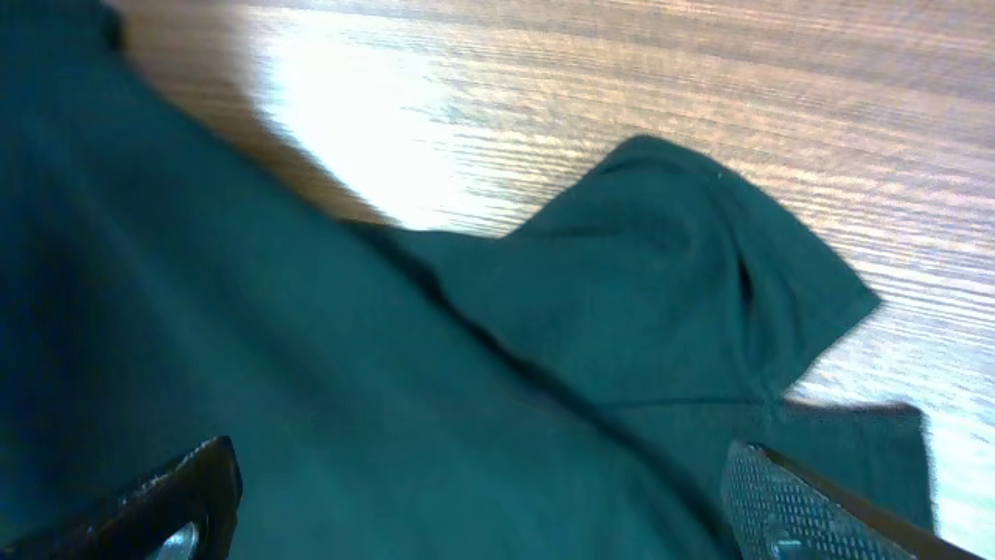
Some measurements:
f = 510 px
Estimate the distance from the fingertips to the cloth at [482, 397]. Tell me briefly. Looks like 10.4 cm.
